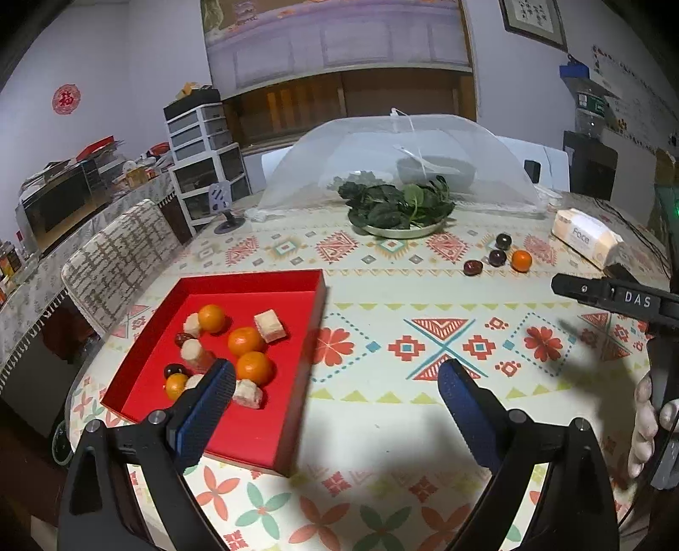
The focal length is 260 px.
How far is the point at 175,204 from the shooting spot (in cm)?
138.5

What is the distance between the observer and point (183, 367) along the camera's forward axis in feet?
0.78

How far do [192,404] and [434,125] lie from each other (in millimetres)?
666

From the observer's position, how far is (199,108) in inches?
41.17

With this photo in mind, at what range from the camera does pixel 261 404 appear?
219 millimetres

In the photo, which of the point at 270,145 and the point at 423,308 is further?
the point at 270,145

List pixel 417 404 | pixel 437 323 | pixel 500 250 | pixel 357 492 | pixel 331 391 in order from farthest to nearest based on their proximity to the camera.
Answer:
1. pixel 500 250
2. pixel 437 323
3. pixel 331 391
4. pixel 417 404
5. pixel 357 492

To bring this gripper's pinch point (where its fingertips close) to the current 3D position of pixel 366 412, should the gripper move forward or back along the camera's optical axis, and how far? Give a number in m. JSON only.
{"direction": "forward", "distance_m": 0.075}

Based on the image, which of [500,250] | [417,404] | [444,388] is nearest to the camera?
[444,388]

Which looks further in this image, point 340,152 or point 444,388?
point 340,152

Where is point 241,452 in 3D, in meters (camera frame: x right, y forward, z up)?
(-0.083, 0.181, -0.143)

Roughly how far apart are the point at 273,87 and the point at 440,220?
1.56 m

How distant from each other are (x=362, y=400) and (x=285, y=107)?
1.73 meters

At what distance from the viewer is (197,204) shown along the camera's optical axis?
4.710 ft

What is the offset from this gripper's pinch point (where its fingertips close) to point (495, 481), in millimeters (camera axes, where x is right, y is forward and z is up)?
(39, -89, -13)

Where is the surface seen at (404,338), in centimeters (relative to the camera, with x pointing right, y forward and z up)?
(7.0, 26.4, -5.3)

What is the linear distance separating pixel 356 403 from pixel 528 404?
165 millimetres

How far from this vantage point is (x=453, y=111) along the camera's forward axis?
119.0 cm

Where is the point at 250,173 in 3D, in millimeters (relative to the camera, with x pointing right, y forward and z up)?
(-573, 1536, 752)

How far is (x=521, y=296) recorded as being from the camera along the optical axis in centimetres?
28.0

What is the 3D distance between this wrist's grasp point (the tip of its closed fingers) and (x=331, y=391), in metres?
0.11

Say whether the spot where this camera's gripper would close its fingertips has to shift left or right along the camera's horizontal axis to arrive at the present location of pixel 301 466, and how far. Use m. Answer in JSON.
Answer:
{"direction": "left", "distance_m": 0.028}

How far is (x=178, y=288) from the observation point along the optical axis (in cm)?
34.7

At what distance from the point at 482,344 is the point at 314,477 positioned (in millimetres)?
206

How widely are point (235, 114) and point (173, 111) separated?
0.44m

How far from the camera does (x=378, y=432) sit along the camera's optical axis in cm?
18.9

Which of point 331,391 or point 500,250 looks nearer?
point 331,391
